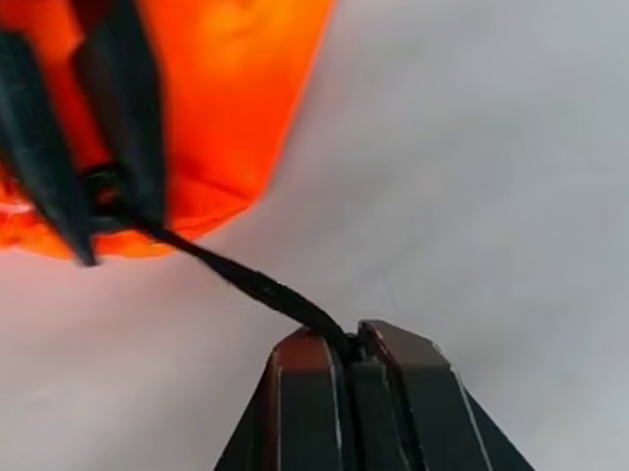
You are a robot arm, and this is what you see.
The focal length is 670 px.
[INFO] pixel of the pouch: (244, 24)
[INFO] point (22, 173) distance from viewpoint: 14.3 centimeters
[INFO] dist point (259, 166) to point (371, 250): 4.7 centimeters
